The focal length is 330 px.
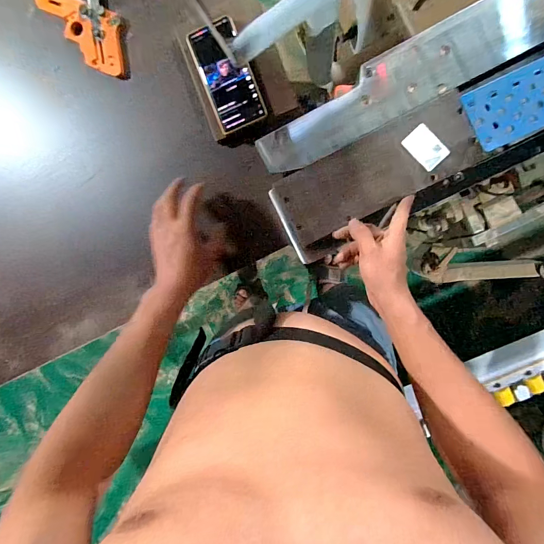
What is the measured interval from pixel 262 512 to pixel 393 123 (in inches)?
19.45

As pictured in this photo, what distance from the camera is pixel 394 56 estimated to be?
0.467m

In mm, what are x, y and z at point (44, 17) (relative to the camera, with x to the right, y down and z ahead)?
(-406, -456, 584)

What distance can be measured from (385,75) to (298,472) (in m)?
0.514

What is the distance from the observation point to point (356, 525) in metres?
0.215

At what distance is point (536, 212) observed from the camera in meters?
0.518

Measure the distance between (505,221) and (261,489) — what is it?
0.533 metres

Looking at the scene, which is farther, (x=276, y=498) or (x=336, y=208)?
(x=336, y=208)

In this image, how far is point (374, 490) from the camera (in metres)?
0.239

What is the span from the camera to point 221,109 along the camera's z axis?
1.691 ft

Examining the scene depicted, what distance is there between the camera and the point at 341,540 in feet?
0.679

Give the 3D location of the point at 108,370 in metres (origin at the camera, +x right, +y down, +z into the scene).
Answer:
(-0.193, 0.116, 0.401)

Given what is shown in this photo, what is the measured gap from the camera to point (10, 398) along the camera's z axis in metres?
1.766

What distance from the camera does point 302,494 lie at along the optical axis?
0.240m

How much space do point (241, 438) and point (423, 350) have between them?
9.64 inches

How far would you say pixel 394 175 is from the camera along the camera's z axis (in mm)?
487

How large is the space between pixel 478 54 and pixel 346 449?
567mm

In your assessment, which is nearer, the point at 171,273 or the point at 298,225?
the point at 171,273

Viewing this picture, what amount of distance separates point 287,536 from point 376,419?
14.6cm

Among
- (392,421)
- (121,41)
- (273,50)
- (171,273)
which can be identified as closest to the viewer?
(392,421)

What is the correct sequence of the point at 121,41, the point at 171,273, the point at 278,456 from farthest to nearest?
1. the point at 121,41
2. the point at 171,273
3. the point at 278,456

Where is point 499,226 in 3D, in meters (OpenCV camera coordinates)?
(0.372, -0.074, 0.529)
